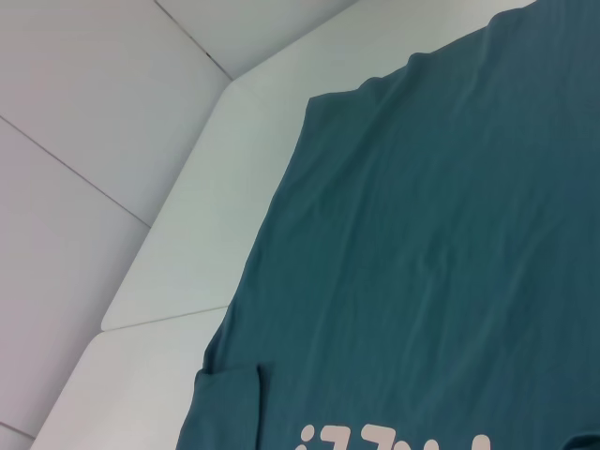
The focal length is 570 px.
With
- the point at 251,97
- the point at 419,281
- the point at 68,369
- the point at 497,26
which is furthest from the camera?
the point at 251,97

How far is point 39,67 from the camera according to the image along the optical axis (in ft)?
3.009

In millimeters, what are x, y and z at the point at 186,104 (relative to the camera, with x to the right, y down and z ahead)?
(-236, -245, 1129)

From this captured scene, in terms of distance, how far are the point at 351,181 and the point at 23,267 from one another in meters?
0.536

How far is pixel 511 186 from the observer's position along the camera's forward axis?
470 mm

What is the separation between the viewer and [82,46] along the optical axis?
0.973 metres

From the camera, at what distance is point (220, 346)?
60.8cm

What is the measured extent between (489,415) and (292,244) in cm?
33.0

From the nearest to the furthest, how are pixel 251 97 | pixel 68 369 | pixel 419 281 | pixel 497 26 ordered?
1. pixel 419 281
2. pixel 497 26
3. pixel 68 369
4. pixel 251 97

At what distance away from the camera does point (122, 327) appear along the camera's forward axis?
838mm

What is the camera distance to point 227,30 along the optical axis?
3.533ft

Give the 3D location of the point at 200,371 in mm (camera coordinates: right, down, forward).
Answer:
(-108, 148, 589)

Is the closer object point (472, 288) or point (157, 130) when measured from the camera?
point (472, 288)

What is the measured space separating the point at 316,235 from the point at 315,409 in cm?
21.0

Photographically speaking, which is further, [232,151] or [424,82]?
[232,151]

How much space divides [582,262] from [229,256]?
458 millimetres

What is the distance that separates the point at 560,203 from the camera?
42.5 cm

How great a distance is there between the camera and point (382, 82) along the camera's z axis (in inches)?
28.40

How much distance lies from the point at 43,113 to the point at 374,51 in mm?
530

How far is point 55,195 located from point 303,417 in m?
0.632

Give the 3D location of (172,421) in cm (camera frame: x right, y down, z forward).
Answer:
(-13.8, 20.3, 59.9)

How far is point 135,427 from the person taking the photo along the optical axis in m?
0.643

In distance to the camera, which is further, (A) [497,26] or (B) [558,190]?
(A) [497,26]
